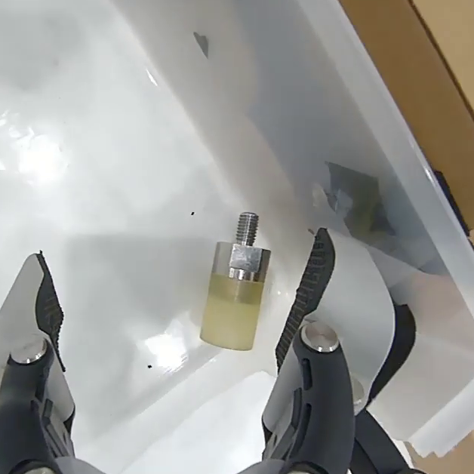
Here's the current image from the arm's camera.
Operator: How about the stud @ (x=235, y=300), does it exceed 1 cm across? True or false?
Robot: true
Operator: Give the true size of the stud @ (x=235, y=300) along its longest axis. No need to be exact. Use a full sentence.
Robot: The span of the stud @ (x=235, y=300) along its longest direction is 6 cm.
Operator: I want to know how far the stud @ (x=235, y=300) is from the camera. No need to be exact. Use a full sentence.
Robot: In camera coordinates, the stud @ (x=235, y=300) has a depth of 16 cm.
